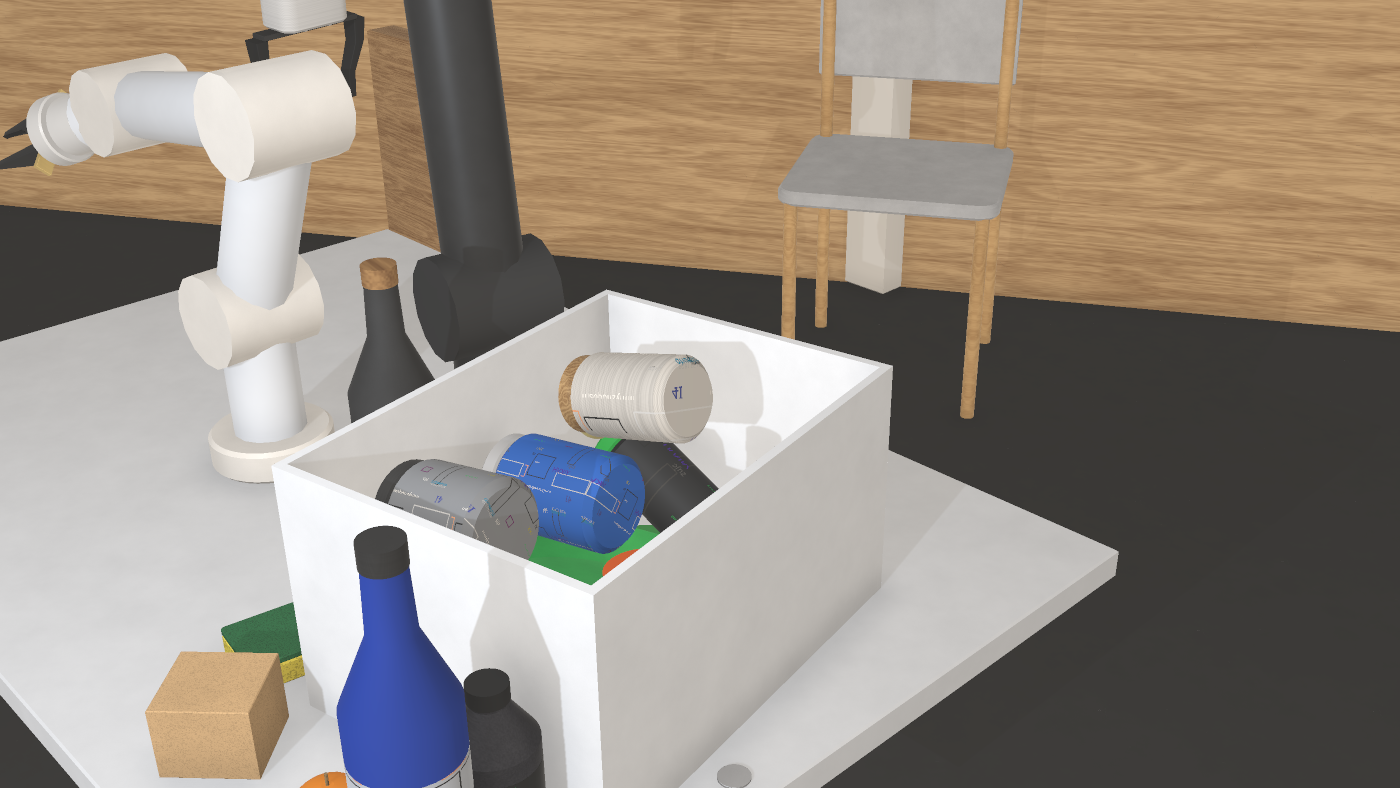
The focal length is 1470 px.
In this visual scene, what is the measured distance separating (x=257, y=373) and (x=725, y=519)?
63.2 cm

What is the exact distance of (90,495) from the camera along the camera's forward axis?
147.3 centimetres

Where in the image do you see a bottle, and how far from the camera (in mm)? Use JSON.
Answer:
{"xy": [399, 684], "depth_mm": 847}

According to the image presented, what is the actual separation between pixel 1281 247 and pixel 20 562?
112.39 inches

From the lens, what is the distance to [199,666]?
3.666 ft

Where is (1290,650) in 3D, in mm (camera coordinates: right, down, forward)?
(930, 404, 2311)

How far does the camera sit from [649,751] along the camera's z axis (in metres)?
1.032

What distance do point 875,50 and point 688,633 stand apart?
7.600ft

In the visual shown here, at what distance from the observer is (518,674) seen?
998 millimetres

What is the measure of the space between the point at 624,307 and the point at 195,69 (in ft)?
9.736

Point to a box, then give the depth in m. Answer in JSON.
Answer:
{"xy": [218, 715], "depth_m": 1.069}

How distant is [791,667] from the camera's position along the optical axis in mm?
1196

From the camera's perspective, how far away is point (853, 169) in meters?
3.028

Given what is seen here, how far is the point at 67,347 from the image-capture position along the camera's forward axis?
5.882 ft

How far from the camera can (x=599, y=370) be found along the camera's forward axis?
120.6cm

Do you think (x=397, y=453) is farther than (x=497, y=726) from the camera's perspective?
Yes

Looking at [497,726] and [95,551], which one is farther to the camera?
[95,551]

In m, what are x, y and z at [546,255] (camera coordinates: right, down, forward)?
(-0.148, -0.133, 1.412)

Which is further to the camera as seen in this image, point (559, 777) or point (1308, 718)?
point (1308, 718)
